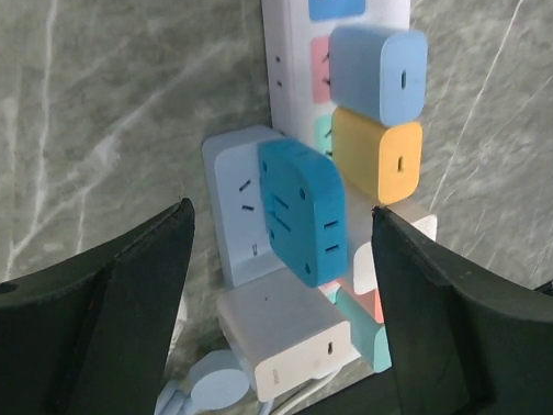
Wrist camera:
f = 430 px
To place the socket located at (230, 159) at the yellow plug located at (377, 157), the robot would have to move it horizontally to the right in the image.
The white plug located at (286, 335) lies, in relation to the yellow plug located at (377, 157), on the left side of it in the image.
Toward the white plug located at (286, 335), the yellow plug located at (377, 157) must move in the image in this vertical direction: down.
